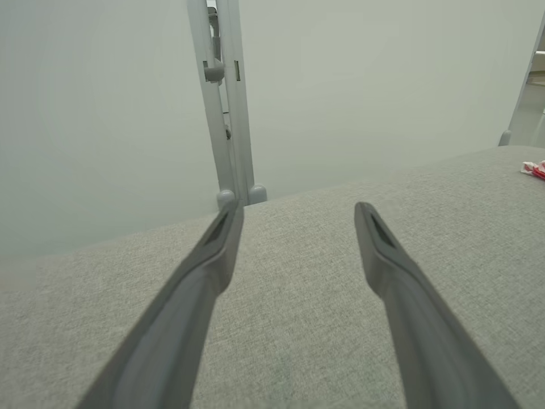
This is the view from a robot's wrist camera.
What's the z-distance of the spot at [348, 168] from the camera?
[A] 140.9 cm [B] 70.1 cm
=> [B] 70.1 cm
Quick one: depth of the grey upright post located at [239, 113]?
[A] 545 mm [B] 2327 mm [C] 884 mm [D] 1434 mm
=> [A] 545 mm
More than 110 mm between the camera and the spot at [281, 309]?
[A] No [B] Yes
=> [B] Yes
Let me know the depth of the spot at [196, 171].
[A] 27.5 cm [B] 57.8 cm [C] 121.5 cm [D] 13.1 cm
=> [B] 57.8 cm
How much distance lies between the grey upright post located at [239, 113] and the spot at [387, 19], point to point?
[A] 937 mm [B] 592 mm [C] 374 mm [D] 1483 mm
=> [C] 374 mm
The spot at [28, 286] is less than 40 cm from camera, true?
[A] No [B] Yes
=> [B] Yes
